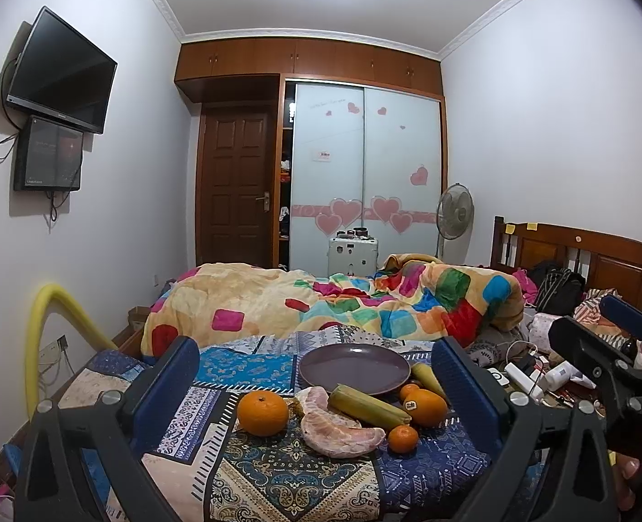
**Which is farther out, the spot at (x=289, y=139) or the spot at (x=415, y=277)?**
the spot at (x=289, y=139)

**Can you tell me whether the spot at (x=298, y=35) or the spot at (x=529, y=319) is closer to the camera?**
the spot at (x=529, y=319)

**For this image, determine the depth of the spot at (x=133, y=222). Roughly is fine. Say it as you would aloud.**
one hundred sixty-five centimetres

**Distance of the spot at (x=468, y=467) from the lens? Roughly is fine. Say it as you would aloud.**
twenty-three centimetres

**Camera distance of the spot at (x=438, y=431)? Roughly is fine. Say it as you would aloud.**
thirty centimetres

